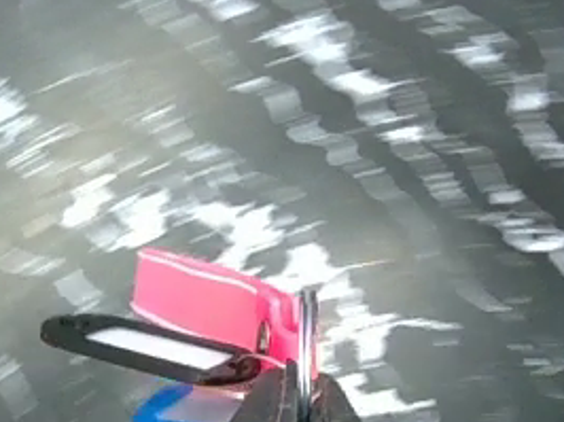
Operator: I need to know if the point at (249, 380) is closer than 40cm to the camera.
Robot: Yes.
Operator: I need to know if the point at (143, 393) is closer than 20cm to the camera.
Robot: No.
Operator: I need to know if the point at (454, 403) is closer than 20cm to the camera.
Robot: No.
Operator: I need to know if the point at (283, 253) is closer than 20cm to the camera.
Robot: No.
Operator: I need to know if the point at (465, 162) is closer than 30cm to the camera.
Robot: No.
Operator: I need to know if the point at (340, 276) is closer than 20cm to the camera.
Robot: No.
